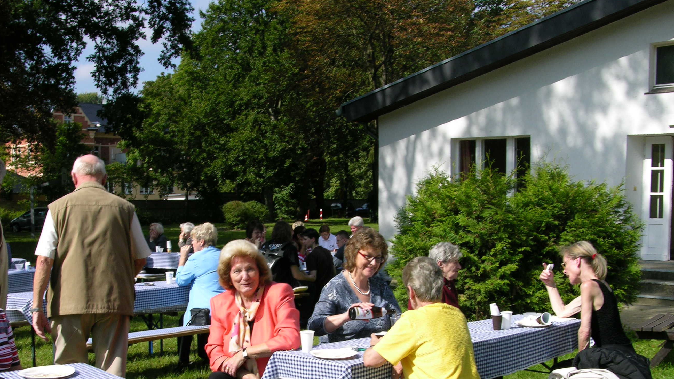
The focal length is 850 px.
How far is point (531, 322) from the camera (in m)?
5.202
